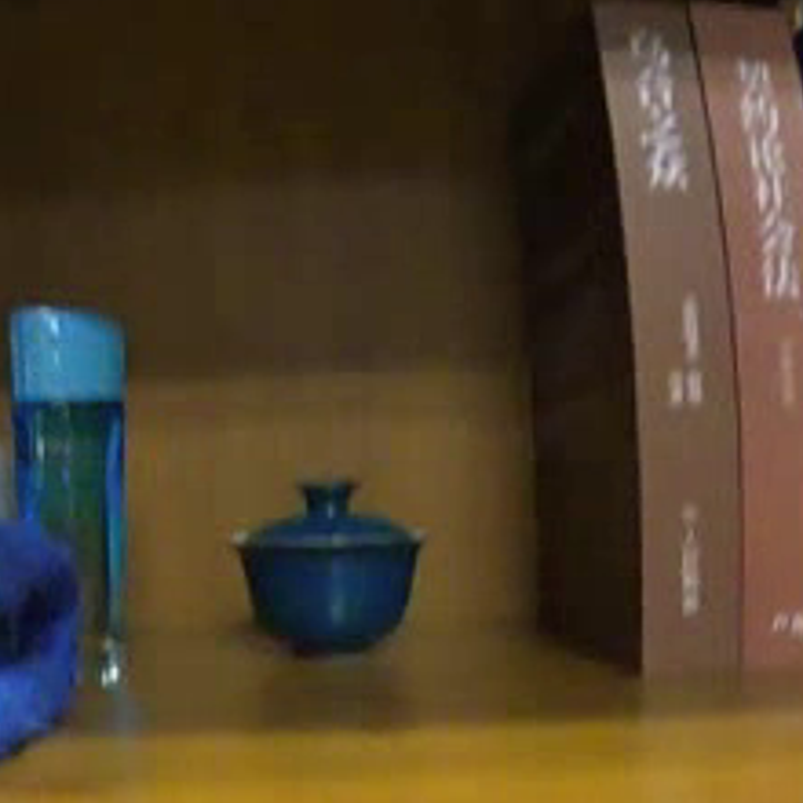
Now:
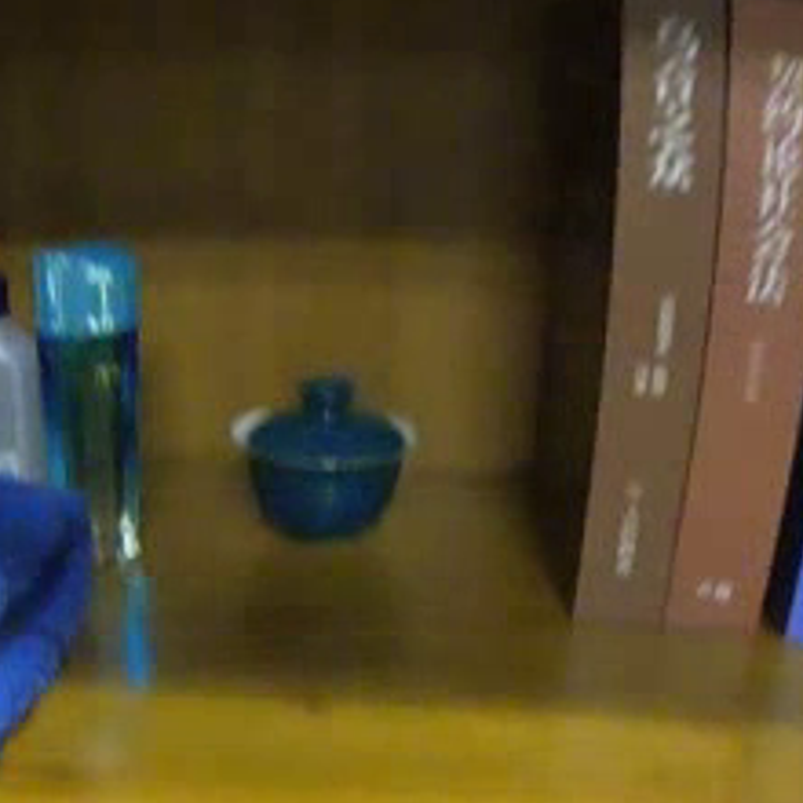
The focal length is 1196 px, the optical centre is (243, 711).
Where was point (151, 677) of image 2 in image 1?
[158, 738]
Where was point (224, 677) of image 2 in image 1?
[249, 730]
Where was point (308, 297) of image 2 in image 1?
[293, 434]
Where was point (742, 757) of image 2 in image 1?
out of view
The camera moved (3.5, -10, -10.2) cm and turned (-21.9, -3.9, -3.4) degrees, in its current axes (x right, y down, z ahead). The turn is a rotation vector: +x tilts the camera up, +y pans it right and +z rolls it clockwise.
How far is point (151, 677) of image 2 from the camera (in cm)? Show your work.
Same point in image 1: (158, 738)
Lens distortion: small
Without the rotation = (158, 738) rotated by (21.9, 3.9, 3.4) degrees = (250, 259)
Parallax in y = 259 - 677 = -418 px
Pixels from centre = 259 - 711 = -452 px
Depth = (focal length * move down - pixels from centre * move ahead) / parallax = (1196 * (-10) - (-452) * (-10.2)) / (-418) = (-11960 - 4610.4) / (-418) = -16570.4 / (-418) = 39.6 cm
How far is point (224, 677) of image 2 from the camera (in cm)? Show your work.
Same point in image 1: (249, 730)
Lens distortion: small
Without the rotation = (249, 730) rotated by (21.9, 3.9, 3.4) degrees = (348, 255)
Parallax in y = 255 - 677 = -422 px
Pixels from centre = 255 - 711 = -456 px
Depth = (focal length * move down - pixels from centre * move ahead) / parallax = (1196 * (-10) - (-456) * (-10.2)) / (-422) = (-11960 - 4651.2) / (-422) = -16611.2 / (-422) = 39.4 cm
